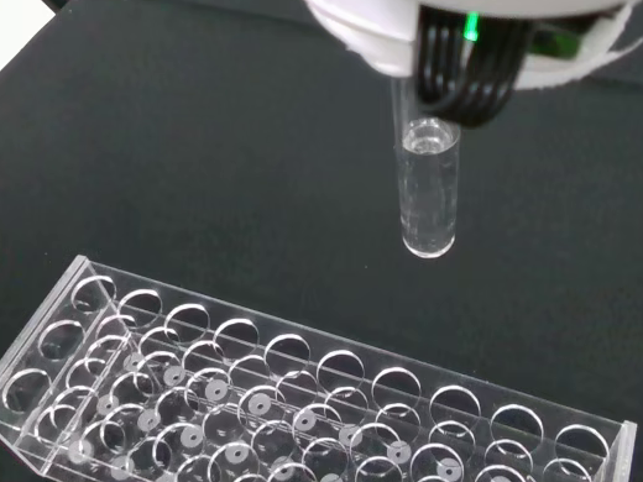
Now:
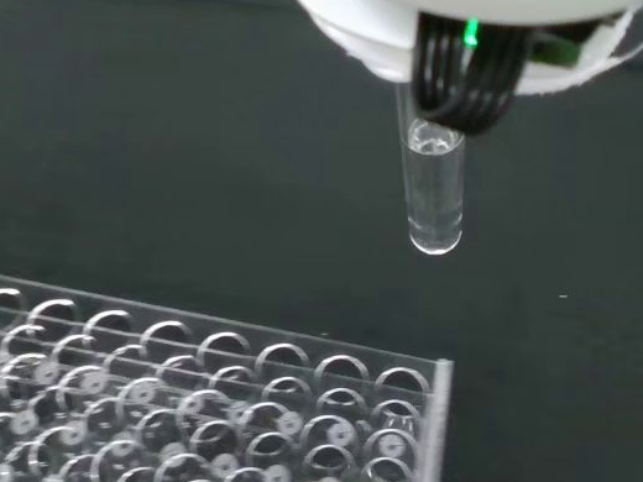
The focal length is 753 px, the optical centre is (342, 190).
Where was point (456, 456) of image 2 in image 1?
out of view
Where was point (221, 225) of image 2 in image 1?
[391, 260]
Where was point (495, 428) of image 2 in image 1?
out of view
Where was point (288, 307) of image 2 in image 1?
[456, 349]
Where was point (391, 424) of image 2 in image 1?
out of view
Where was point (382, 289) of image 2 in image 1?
[556, 341]
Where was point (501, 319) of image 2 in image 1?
out of view
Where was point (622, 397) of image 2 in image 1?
out of view
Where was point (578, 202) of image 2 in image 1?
out of view
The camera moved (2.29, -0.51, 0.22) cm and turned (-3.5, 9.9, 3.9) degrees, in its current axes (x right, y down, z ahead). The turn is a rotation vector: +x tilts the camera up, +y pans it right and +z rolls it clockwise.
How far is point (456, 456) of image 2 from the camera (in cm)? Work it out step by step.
Match in image 1: out of view, so can't triangulate
Depth by eye ~ 34.6 cm
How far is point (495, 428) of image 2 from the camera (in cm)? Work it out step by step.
Match in image 1: out of view, so can't triangulate
Depth by eye ~ 35.5 cm
